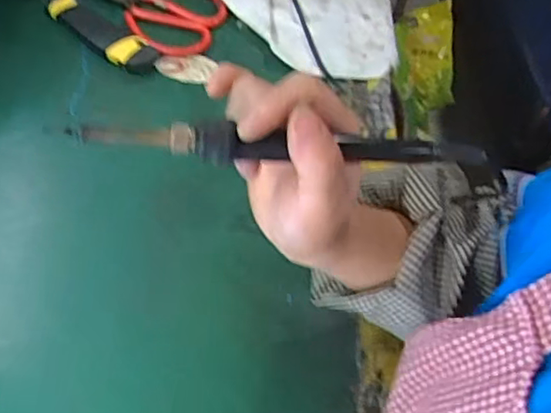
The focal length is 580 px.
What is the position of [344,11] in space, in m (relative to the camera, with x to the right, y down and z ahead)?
(0.078, -0.221, 0.664)

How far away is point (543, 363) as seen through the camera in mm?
270

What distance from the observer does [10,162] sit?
0.546 meters

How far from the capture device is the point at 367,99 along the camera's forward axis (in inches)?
24.19

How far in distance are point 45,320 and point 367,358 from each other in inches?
10.65

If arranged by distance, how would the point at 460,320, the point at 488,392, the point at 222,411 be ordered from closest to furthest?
the point at 488,392, the point at 460,320, the point at 222,411

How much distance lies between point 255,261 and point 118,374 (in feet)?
0.479

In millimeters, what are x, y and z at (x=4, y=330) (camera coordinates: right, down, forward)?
(-228, 105, 482)

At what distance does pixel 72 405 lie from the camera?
0.462 metres

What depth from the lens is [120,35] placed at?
0.614 m

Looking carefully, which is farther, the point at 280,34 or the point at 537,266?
the point at 280,34

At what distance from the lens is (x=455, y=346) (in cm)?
32.1

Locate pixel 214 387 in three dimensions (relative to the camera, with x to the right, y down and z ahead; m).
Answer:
(-0.049, 0.147, 0.475)

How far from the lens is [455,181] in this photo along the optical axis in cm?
133.8

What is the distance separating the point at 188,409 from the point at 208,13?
0.429m

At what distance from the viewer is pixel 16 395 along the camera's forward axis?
463mm

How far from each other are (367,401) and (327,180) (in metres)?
0.265

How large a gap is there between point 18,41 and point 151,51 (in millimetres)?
146

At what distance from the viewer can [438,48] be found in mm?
1302

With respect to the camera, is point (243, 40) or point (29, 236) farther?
point (243, 40)

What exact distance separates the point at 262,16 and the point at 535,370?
494 mm

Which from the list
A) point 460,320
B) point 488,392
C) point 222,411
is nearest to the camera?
point 488,392

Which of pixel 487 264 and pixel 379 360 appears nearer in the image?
pixel 487 264
